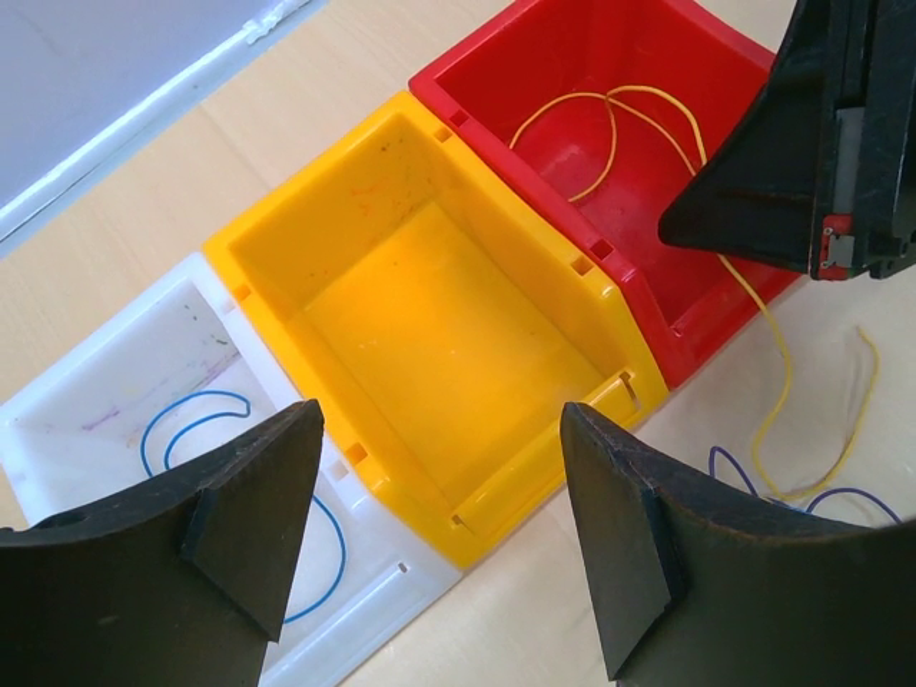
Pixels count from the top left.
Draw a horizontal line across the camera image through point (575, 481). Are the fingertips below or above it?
above
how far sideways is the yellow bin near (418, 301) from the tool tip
left by 1.8 centimetres
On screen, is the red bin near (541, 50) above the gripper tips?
yes
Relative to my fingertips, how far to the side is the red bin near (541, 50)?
right by 4.9 centimetres
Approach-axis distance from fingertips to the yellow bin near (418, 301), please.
13.4 centimetres
